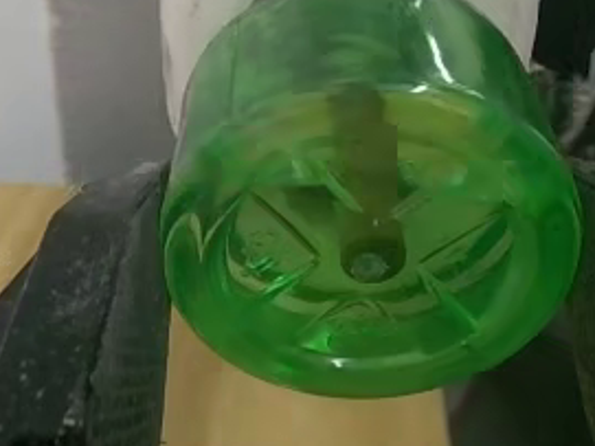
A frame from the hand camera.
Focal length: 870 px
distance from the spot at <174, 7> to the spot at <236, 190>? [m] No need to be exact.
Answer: 0.04 m
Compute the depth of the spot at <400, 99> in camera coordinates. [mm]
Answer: 79 mm
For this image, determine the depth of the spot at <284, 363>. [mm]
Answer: 97 mm
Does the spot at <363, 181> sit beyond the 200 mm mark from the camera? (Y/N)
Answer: N
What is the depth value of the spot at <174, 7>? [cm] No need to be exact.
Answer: 12 cm
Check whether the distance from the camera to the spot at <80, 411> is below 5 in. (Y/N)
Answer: Y
